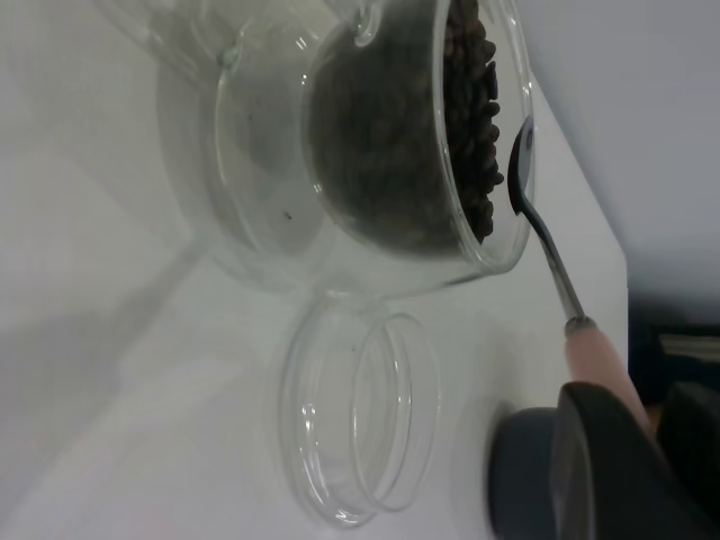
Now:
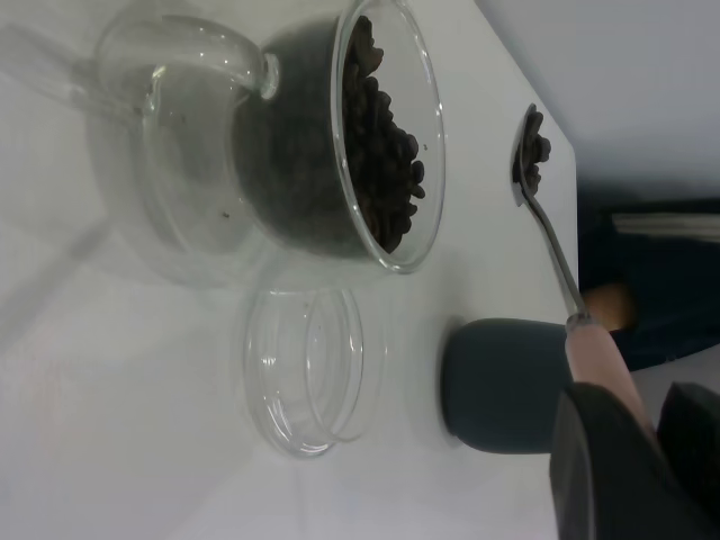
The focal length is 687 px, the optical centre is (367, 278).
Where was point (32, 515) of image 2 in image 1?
[20, 514]
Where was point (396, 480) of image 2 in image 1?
out of view
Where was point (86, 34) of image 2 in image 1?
out of view
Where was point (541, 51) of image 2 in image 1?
[607, 146]
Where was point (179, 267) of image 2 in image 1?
[232, 263]
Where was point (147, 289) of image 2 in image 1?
[194, 278]
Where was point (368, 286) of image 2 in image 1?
[424, 340]
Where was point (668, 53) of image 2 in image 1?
out of view
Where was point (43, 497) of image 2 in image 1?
[37, 495]
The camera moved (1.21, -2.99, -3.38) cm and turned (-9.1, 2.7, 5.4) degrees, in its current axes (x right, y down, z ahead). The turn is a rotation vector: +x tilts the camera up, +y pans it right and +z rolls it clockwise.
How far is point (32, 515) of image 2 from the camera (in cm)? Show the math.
In image 1: (20, 514)
Lens distortion: small
Without the rotation = (20, 514) rotated by (9.1, -2.7, -5.4) degrees = (13, 434)
Parallax in y = 434 - 515 = -81 px
Pixels from centre = 434 - 278 = 156 px
Depth = (focal length × move down - pixels from centre × move ahead) / parallax = (687 × (-2.99) - 156 × (-3.38)) / (-81) = (-2054.13 - (-527.28)) / (-81) = -1526.85 / (-81) = 18.8 cm
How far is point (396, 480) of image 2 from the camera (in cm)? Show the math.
In image 1: out of view, so can't triangulate
Estimated depth ≈ 40.4 cm
